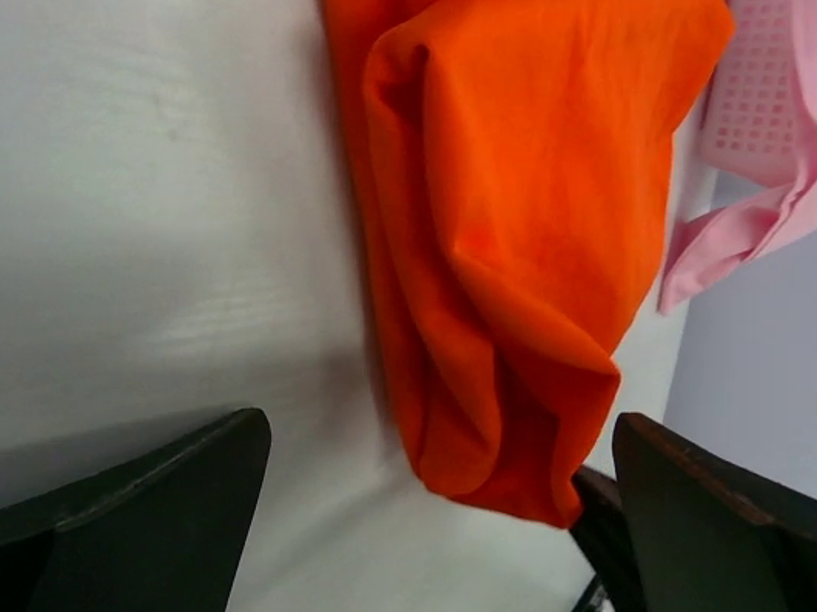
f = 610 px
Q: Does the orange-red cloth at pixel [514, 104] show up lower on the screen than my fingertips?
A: Nope.
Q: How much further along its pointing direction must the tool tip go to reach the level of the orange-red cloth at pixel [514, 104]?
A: 6.8 cm along the approach axis.
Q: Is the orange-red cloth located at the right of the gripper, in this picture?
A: Yep
